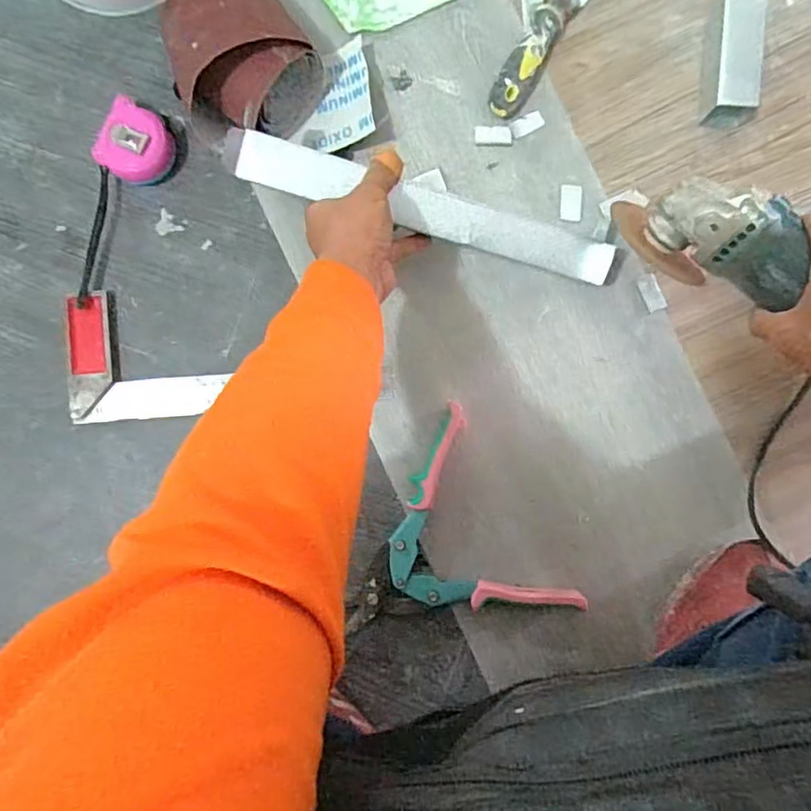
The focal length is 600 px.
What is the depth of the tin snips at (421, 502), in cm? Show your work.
Edges: (451, 403), (586, 610)
Physical span ≈ 23.0 cm
Span in the image = √((586 - 451)² + (610 - 403)²) = 247 px
Distance from the camera = focal length × physical span / span in the image = 600 × 23.0 / 247 = 55.9 cm
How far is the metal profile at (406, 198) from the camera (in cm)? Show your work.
Edges: (226, 148), (610, 270)
Physical span ≈ 33.2 cm
Span in the image = √((610 - 226)² + (270 - 148)²) = 403 px
Distance from the camera = focal length × physical span / span in the image = 600 × 33.2 / 403 = 49.4 cm
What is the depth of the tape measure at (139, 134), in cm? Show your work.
Edges: (101, 126), (175, 163)
Physical span ≈ 7.7 cm
Span in the image = √((175 - 101)² + (163 - 126)²) = 83 px
Distance from the camera = focal length × physical span / span in the image = 600 × 7.7 / 83 = 55.7 cm
